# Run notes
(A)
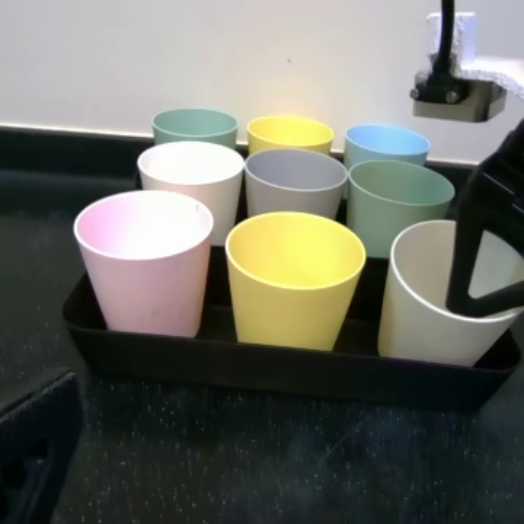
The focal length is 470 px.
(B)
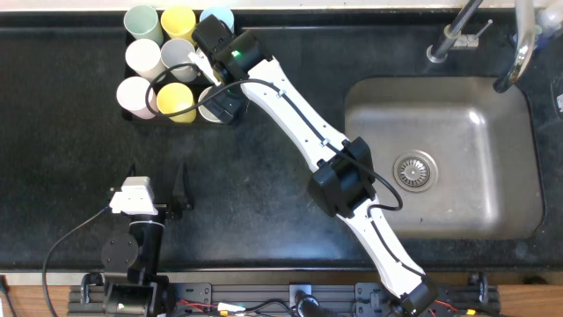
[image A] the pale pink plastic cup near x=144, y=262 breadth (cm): 6.8
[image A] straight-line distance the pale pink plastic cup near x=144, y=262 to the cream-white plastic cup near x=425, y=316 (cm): 15.1
